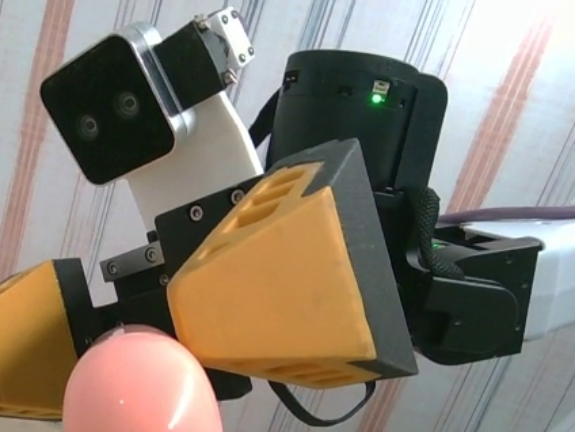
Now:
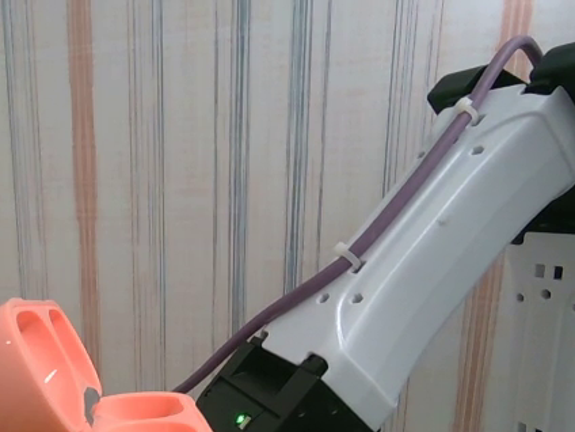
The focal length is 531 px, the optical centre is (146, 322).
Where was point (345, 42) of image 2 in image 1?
[361, 33]
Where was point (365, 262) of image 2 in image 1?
moved
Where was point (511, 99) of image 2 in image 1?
out of view
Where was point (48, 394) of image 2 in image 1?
moved
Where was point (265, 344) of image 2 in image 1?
moved
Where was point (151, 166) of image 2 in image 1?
hidden
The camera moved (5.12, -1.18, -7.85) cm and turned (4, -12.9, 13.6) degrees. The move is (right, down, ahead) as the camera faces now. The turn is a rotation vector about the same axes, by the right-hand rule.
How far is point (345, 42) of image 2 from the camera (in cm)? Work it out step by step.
Match in image 1: (361, 33)
Lens distortion: small
Without the rotation = (361, 33) rotated by (-4, 12.9, -13.6) degrees = (423, -8)
Disparity in x = 423 - 345 = 78 px
Pixels from centre = 423 - 146 = 277 px
Depth = (focal length * move right - pixels from centre * move ahead) / disparity = (531 * 5.12 - 277 * (-7.85)) / 78 = (2718.72 - (-2174.45)) / 78 = 4893.17 / 78 = 62.7 cm
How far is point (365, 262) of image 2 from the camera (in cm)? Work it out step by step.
Match in image 1: it moved, so can't triangulate
Depth: about 26.5 cm
